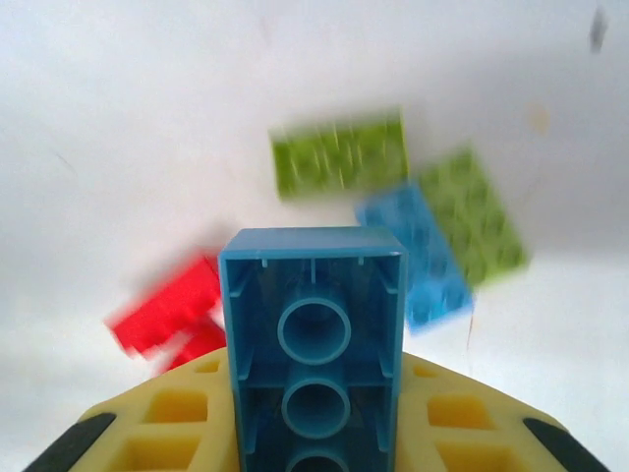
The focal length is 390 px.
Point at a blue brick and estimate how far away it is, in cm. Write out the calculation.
Location: (313, 295)
Edges: (228, 349), (401, 349)
Span in the image = 401 - 228 = 173 px
Physical span ~ 3.0 cm
Distance = focal length * physical span / span in the image = 390 * 3.0 / 173 = 6.8 cm
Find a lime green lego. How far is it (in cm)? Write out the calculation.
Location: (487, 250)
Edges: (445, 162), (500, 274)
Span in the image = sqrt((500 - 445)**2 + (274 - 162)**2) = 125 px
Physical span ~ 5.9 cm
Distance = focal length * physical span / span in the image = 390 * 5.9 / 125 = 18.4 cm
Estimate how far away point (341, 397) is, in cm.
7.0
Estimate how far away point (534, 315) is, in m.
0.184
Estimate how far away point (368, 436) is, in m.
0.061
